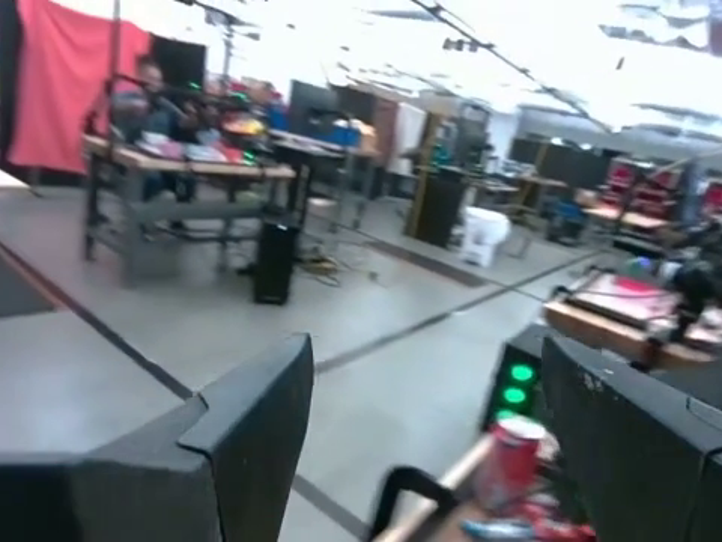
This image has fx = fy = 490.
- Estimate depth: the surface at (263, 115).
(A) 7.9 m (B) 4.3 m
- (B) 4.3 m
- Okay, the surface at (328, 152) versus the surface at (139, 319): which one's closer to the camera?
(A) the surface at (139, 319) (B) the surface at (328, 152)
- (A) the surface at (139, 319)
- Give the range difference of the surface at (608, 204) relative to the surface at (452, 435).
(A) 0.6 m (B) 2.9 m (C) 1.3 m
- (B) 2.9 m
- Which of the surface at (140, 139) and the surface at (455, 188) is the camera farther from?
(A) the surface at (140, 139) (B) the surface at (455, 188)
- (B) the surface at (455, 188)
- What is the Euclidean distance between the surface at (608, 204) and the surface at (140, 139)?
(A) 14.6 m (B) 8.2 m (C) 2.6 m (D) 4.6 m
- (D) 4.6 m
